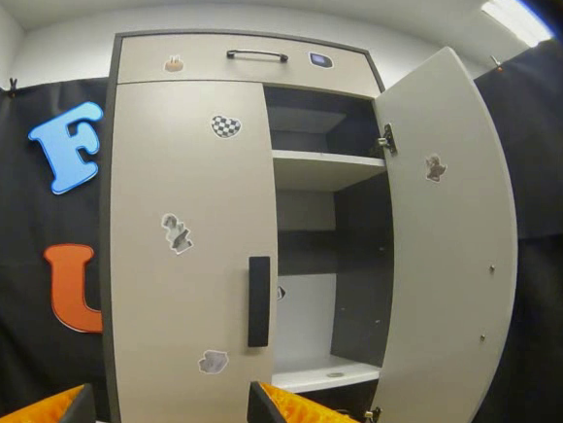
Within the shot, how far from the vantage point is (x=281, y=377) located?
54.5 cm

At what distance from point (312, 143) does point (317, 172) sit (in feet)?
0.746

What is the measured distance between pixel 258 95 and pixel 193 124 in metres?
0.137

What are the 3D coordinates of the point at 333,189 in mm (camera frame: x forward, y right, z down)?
(782, 134, -65)

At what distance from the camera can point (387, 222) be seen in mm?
586

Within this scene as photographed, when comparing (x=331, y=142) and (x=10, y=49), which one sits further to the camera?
(x=10, y=49)

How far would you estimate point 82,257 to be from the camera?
745 mm

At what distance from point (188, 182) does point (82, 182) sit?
0.571 meters

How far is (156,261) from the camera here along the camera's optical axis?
408mm

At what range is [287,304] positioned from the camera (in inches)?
29.34

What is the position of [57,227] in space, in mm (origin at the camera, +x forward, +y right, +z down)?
(738, -648, 34)

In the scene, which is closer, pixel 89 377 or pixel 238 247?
pixel 238 247

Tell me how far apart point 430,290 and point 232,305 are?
31.9 centimetres

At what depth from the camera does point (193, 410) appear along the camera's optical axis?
388mm

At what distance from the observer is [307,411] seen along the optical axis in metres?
0.110

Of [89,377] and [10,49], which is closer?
[89,377]

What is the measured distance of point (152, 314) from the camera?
0.393 meters
